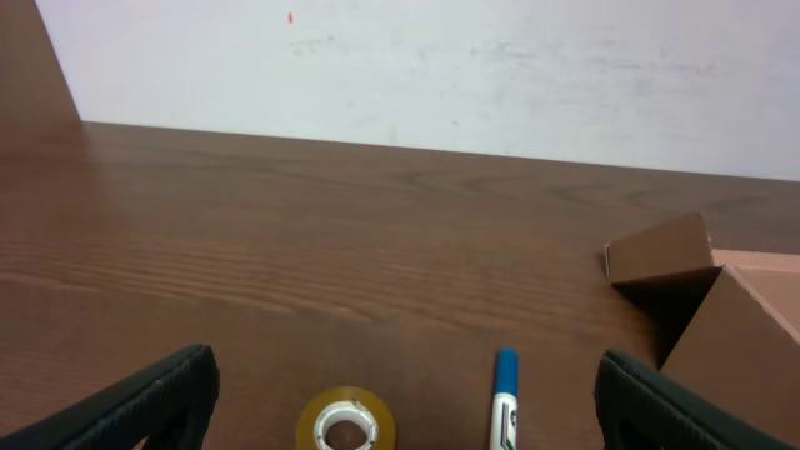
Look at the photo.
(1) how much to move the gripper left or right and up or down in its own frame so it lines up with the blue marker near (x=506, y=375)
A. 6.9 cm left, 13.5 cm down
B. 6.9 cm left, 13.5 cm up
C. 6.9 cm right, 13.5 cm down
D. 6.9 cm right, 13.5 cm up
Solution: C
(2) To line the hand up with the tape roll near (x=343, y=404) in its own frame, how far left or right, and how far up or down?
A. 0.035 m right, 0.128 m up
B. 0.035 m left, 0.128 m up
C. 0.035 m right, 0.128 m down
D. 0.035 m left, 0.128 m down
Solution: D
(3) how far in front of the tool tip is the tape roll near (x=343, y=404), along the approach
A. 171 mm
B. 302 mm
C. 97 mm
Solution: C
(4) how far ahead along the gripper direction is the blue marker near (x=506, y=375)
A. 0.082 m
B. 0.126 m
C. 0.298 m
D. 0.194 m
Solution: B
